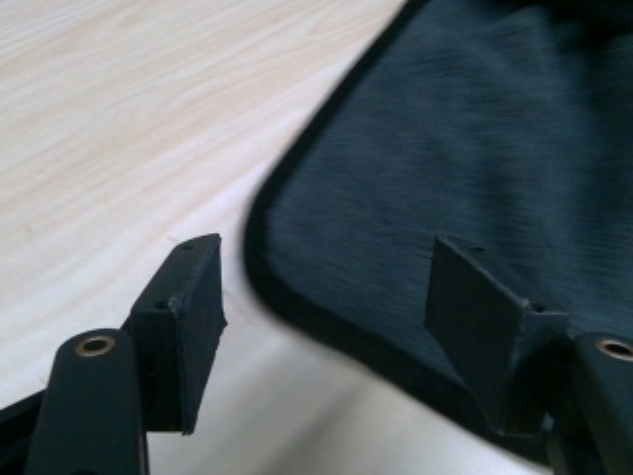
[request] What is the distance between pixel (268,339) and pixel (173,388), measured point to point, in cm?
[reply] 6.5 cm
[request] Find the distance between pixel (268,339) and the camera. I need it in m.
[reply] 0.134 m
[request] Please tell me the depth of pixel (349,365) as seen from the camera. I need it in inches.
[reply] 5.2 in
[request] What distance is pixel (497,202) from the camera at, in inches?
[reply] 6.4 in
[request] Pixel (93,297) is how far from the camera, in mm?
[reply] 137 mm
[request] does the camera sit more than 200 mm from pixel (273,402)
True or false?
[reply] false
